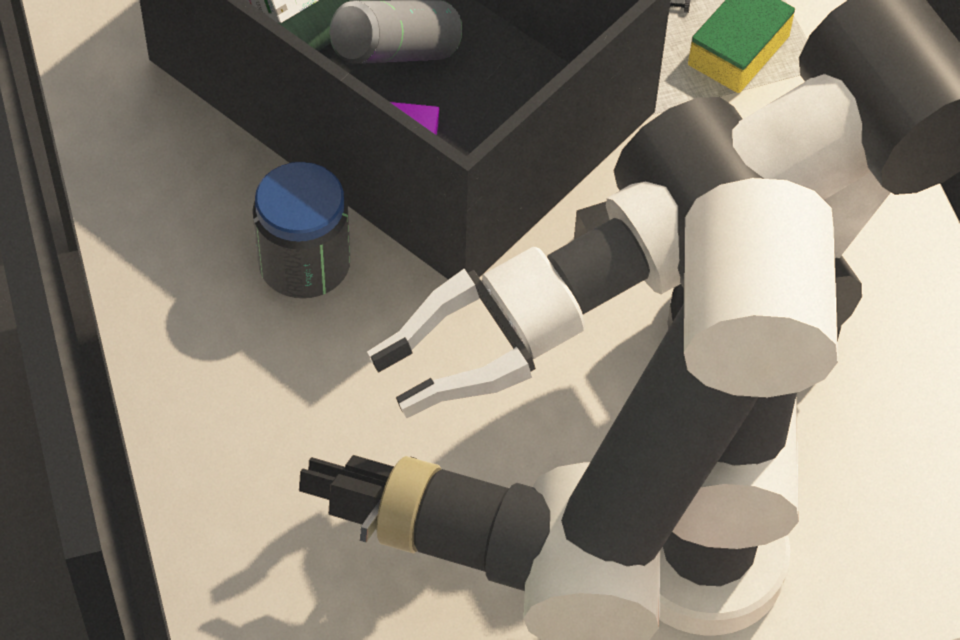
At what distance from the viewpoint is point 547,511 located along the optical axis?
159.0cm

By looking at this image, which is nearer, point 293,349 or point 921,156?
point 921,156

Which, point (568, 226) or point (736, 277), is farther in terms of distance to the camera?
point (568, 226)

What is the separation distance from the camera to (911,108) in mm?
1594

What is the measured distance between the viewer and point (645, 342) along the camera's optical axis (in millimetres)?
1857

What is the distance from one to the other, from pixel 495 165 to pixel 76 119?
424 millimetres

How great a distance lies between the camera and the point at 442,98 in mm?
1990

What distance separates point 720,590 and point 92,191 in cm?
65.4

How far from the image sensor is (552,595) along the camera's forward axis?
1549 mm

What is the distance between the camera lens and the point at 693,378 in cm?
143.5

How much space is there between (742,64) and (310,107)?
1.301ft

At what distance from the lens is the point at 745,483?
1531mm

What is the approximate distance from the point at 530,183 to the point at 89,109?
416mm

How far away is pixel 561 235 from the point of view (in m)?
1.92

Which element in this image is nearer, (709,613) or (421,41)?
(709,613)

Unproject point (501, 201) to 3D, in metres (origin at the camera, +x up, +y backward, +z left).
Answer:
(0.098, -1.829, -0.018)

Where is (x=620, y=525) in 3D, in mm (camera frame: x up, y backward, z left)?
(-142, -1530, -97)
